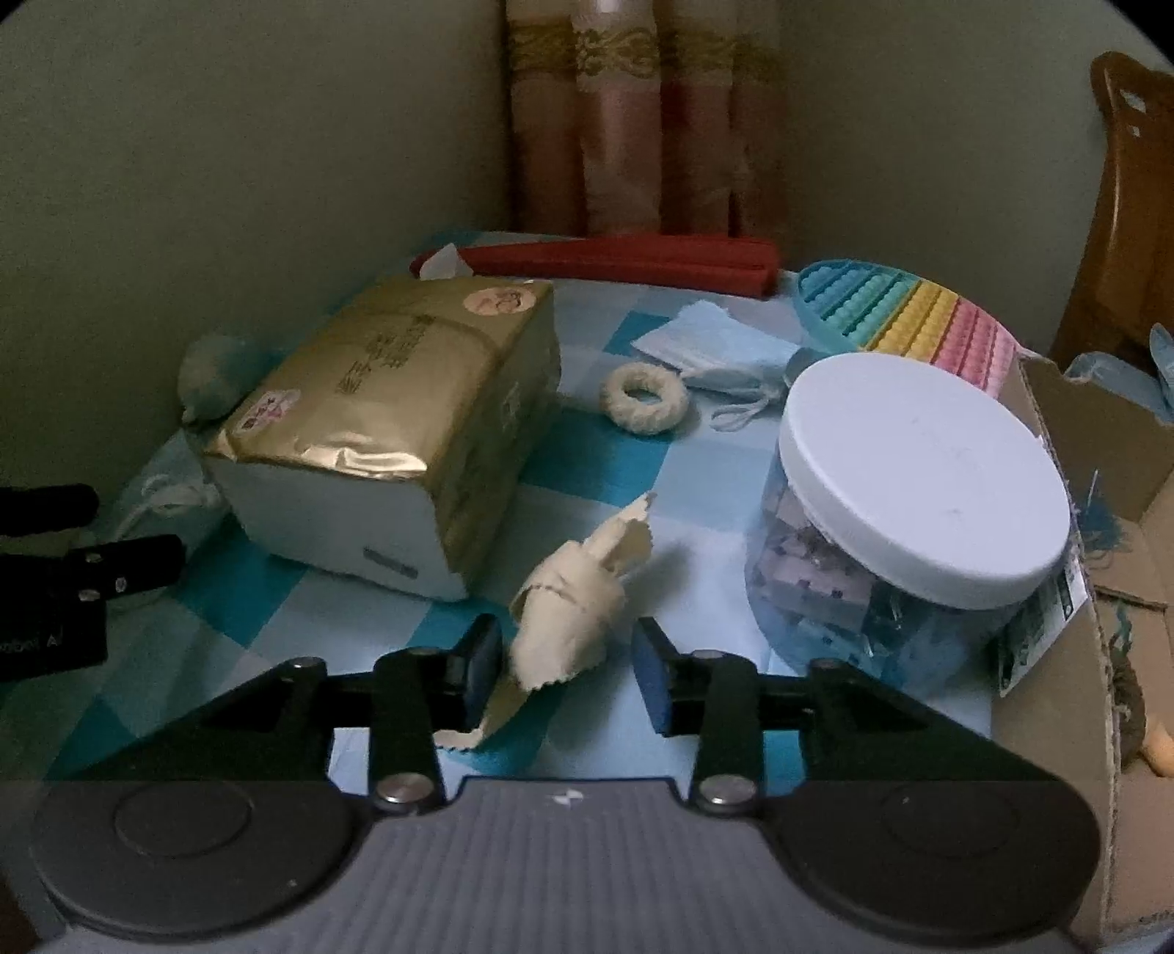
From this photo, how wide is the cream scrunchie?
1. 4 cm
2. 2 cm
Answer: 1
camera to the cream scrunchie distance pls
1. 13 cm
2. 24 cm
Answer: 2
